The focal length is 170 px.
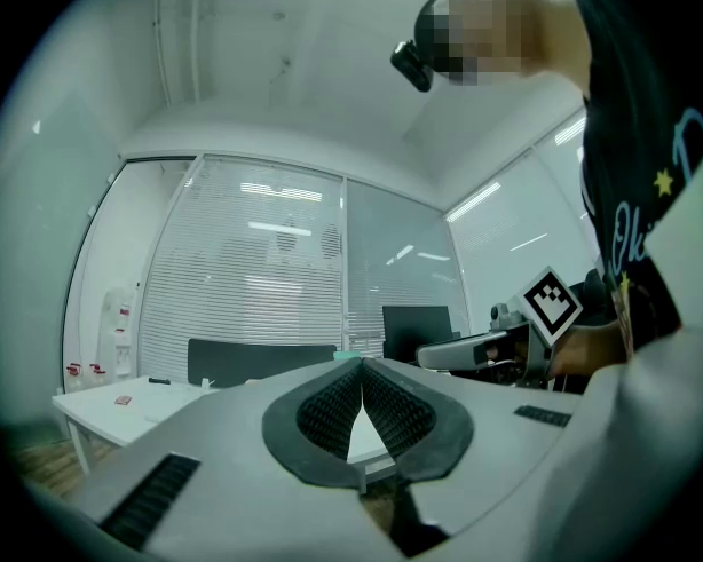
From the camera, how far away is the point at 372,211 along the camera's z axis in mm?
1413

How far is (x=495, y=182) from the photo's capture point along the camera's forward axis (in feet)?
4.010

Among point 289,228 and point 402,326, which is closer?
point 402,326

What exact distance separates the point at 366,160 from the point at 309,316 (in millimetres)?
1631

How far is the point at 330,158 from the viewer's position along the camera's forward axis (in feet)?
4.615

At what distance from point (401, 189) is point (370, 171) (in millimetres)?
369

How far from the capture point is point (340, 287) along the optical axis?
1.130m

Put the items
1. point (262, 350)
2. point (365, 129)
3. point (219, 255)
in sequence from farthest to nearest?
point (365, 129)
point (219, 255)
point (262, 350)

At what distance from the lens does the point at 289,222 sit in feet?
3.747

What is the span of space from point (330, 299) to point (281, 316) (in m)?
0.317

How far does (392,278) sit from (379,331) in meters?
0.409

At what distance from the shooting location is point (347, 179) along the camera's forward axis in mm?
1406

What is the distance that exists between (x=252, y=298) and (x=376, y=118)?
8.596 feet

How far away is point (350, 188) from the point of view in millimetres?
1407

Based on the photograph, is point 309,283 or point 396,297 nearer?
point 309,283

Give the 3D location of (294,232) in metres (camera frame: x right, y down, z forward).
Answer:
(-0.392, -0.331, 1.136)

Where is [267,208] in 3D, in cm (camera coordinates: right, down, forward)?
(-60.0, -51.0, 110.7)

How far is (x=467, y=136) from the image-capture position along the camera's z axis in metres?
1.386

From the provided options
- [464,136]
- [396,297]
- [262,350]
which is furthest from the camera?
[464,136]

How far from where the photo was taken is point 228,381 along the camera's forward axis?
0.699 metres

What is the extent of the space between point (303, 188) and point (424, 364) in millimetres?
1439

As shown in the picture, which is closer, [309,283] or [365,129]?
[309,283]

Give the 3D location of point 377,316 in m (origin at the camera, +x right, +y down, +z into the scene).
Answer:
(0.174, 0.242, 1.150)
